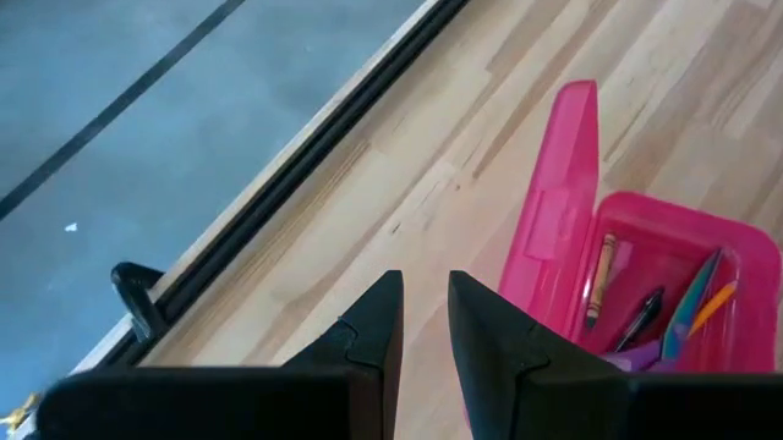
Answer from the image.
As a diptych made by cutting this image in two, which panel omits the lid, right or left?
a) left
b) right
Answer: a)
If a sensor reports each object's distance from the lens in meters, which reading would be lower, the brown crayon or the lid?
a) the brown crayon
b) the lid
Answer: b)
With 12 o'clock as straight ahead, which is closer to the direction of the brown crayon for a viewer in front of the camera looking back at it: 9 o'clock or 3 o'clock?
a) 9 o'clock
b) 3 o'clock
Answer: a)
Would a leftward sideways sweep of the gripper, in the camera's view, be the direction that could clip the lid?
a) yes
b) no
Answer: b)
Gripper yanks the brown crayon sideways, camera view: which way does it go, right or left?
a) left
b) right
Answer: a)
